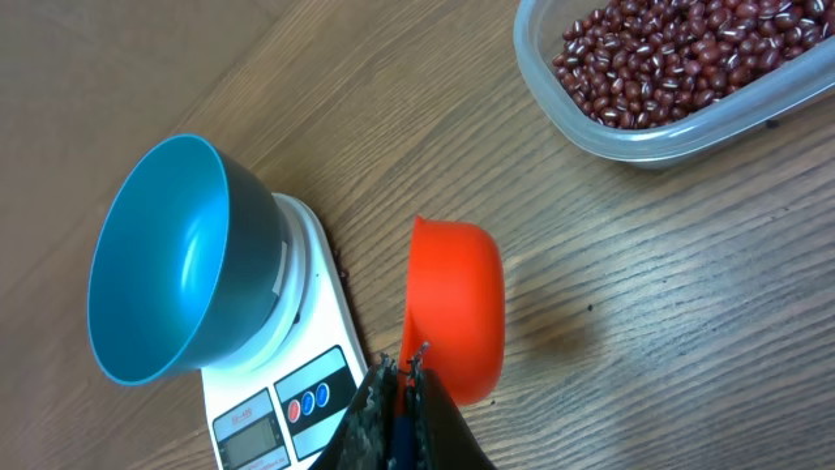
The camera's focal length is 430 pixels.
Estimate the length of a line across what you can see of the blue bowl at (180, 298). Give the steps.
Real size ≈ 14.8 cm
Edges: (174, 372), (198, 137)
Size in the image = √((198 - 174)² + (372 - 137)²) = 236 px
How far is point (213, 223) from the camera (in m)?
0.347
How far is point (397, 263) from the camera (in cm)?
29.9
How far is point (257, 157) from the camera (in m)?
0.419
